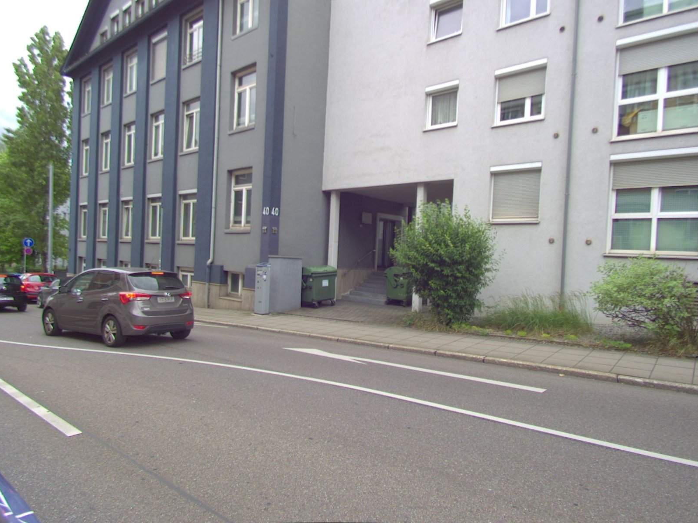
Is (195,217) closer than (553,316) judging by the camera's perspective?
No

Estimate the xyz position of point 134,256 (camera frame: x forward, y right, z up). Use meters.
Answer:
(21.21, -10.65, 0.22)

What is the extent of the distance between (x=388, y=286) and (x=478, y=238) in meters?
6.24

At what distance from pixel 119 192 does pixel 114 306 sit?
1695 centimetres

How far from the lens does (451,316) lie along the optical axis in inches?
418

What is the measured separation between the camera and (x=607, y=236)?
35.9 feet

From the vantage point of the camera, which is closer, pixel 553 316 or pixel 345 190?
pixel 553 316

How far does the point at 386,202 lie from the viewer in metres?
20.5

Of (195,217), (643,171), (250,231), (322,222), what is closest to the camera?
(643,171)

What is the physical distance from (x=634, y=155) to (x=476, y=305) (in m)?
5.05

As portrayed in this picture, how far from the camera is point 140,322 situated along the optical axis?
314 inches

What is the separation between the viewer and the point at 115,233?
22.8 m

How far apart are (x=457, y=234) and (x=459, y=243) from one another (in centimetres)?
41

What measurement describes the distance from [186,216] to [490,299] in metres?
13.8

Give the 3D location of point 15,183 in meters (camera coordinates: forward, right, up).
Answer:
(33.71, -26.57, 6.02)

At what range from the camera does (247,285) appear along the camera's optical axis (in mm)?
15560

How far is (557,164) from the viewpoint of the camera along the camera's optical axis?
11599mm

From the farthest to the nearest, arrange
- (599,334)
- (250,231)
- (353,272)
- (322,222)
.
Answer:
(353,272)
(322,222)
(250,231)
(599,334)

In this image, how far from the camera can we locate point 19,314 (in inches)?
594

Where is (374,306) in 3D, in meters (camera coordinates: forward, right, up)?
(16.13, 0.94, -1.63)

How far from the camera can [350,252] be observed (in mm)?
18549

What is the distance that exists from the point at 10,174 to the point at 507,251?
3803cm

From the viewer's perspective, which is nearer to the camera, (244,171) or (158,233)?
(244,171)
